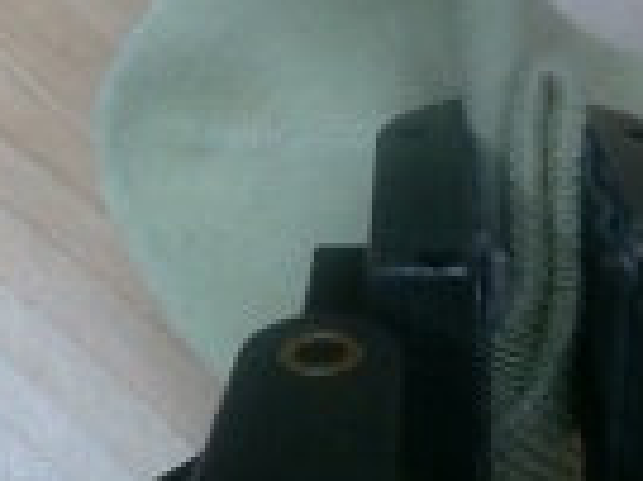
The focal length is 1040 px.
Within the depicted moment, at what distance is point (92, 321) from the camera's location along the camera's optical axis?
0.508 feet

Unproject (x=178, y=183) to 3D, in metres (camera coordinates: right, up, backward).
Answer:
(-0.018, 0.008, -0.136)

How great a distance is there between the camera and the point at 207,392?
152 mm

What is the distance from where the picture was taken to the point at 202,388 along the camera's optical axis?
15.2 centimetres

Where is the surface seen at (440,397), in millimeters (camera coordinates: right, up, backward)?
(9, -11, -77)

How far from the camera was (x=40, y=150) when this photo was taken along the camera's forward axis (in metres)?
0.158

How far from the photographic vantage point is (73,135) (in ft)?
0.519

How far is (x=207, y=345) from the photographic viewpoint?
0.143 m

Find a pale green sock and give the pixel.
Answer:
(359, 7)

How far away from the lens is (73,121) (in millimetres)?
159

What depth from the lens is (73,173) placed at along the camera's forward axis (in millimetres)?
158
